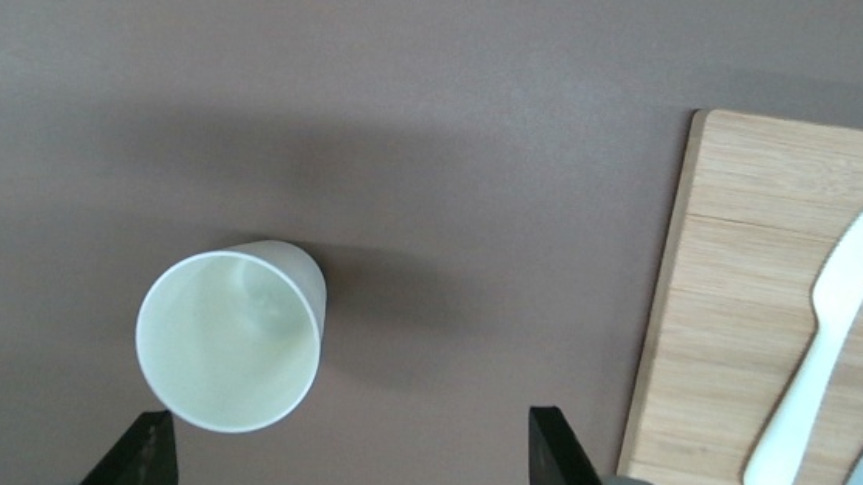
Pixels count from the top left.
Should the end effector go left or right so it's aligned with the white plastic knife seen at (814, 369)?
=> right
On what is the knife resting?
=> The knife is resting on a light wooden board.
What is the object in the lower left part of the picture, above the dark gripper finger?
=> A white cup
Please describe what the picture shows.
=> The picture shows a white cup on a plain grey-brown surface, with a white knife on a light wooden board at the right and two dark gripper fingers at the bottom edge.
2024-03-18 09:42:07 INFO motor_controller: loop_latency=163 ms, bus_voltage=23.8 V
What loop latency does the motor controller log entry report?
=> The reported loop latency is 163 ms.
